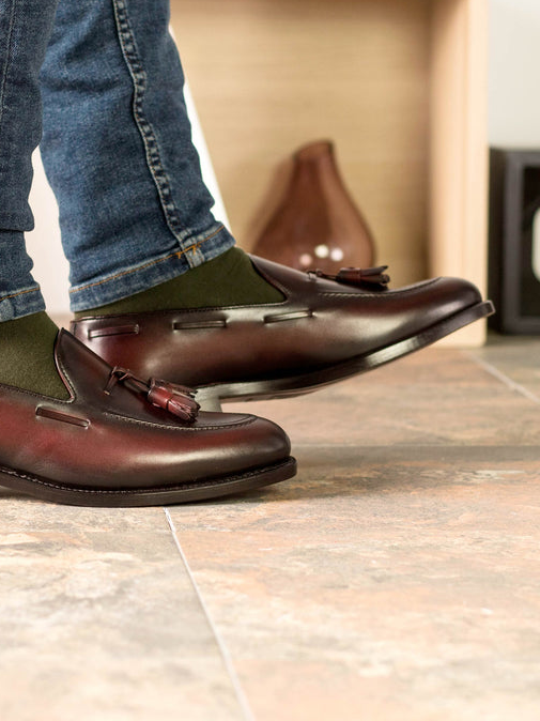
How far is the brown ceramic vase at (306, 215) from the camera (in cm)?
238.7
